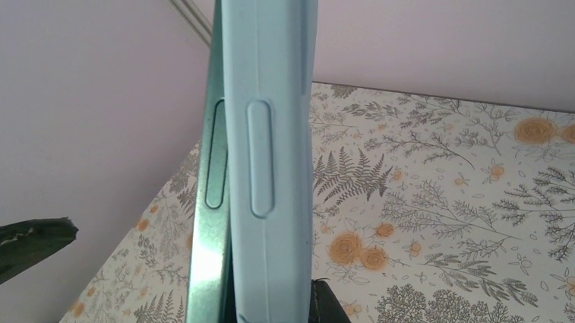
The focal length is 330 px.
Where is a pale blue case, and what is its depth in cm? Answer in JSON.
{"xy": [268, 26], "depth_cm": 4.8}
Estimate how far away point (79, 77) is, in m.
0.607
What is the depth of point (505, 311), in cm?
30.7
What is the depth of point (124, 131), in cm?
69.2
